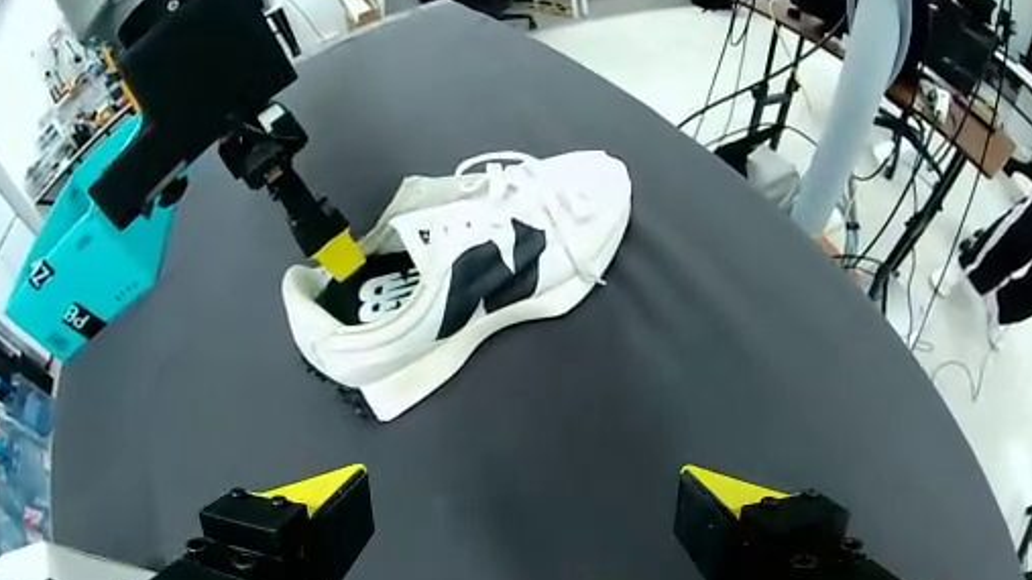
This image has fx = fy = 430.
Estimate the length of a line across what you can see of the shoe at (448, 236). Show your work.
Actual size ≈ 12.3 cm
Edges: (413, 178), (504, 327)
Size in pixels = √((504 - 413)² + (327 - 178)²) = 175 px
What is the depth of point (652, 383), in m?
0.29
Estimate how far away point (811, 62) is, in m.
2.04
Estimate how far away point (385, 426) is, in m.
0.29
